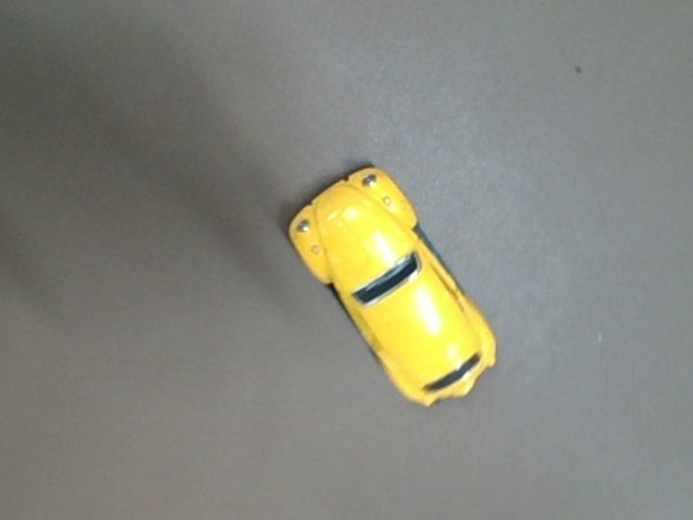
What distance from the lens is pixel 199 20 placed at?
26.0 cm

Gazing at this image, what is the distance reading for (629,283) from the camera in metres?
0.30

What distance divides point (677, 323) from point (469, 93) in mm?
140

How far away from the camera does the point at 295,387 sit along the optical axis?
0.973 feet

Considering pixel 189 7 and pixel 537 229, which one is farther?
pixel 537 229

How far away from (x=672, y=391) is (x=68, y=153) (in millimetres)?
281

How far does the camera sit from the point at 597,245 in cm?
29.5

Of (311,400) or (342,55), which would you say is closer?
(342,55)

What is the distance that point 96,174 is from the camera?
268 millimetres

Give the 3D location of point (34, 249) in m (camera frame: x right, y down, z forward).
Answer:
(-0.125, -0.004, 0.272)

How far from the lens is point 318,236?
0.25 metres

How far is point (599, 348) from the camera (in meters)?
0.31

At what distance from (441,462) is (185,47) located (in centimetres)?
20.8

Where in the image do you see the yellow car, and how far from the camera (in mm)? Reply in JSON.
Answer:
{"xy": [395, 286], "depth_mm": 246}

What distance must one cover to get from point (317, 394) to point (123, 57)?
0.16 meters

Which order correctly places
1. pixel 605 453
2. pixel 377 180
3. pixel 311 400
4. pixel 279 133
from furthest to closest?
1. pixel 605 453
2. pixel 311 400
3. pixel 279 133
4. pixel 377 180

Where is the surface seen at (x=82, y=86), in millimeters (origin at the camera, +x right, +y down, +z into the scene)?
(-100, -66, 261)

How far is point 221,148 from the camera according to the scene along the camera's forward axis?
271mm
